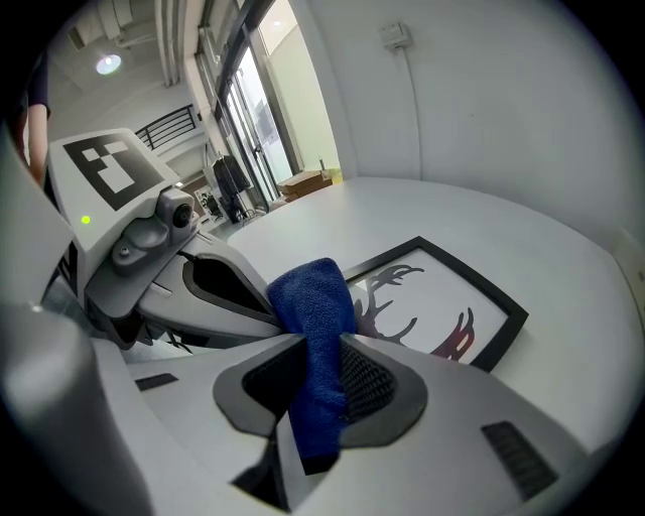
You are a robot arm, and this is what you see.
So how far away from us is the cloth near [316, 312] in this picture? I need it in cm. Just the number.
10.8
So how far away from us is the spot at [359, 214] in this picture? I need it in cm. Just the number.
30.8
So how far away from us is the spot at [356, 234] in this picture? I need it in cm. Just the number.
24.8
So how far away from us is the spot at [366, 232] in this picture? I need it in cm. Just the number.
24.5
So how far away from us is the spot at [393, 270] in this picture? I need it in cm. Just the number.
15.6
